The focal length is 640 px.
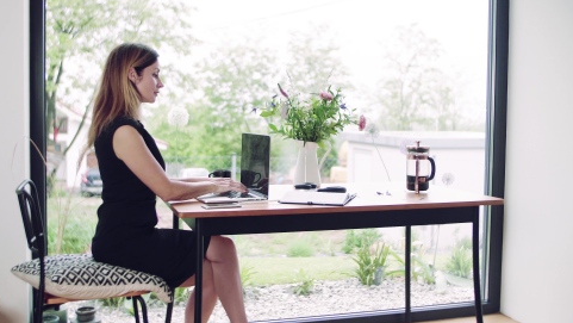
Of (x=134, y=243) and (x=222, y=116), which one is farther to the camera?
(x=222, y=116)

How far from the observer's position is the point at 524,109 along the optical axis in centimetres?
338

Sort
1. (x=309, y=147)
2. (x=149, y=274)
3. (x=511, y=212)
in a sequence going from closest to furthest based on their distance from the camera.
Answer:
(x=149, y=274), (x=309, y=147), (x=511, y=212)

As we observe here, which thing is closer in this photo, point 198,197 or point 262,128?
point 198,197

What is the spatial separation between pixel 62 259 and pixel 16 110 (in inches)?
28.0

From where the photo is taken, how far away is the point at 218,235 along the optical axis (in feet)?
7.83

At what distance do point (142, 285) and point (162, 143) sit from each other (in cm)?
96

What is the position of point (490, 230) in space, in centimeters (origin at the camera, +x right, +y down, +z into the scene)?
(112, 38, 355)

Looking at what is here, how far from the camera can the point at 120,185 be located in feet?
7.77

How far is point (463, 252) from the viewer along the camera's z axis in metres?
3.52

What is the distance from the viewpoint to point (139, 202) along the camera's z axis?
241cm

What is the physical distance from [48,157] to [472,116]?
218 centimetres

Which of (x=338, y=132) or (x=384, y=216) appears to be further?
(x=338, y=132)

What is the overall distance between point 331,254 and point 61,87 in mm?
1552

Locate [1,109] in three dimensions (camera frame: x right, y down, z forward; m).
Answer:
(-1.18, -0.22, 2.68)

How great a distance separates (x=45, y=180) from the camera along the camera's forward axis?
2.91m

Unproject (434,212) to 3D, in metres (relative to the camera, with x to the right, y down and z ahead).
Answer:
(0.60, 0.21, 2.61)

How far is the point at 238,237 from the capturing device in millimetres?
3182

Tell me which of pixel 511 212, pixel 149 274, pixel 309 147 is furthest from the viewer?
pixel 511 212

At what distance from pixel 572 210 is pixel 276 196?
1460 millimetres

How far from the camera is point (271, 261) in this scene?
127 inches

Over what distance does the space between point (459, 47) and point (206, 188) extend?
176 cm

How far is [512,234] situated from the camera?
3.48 metres
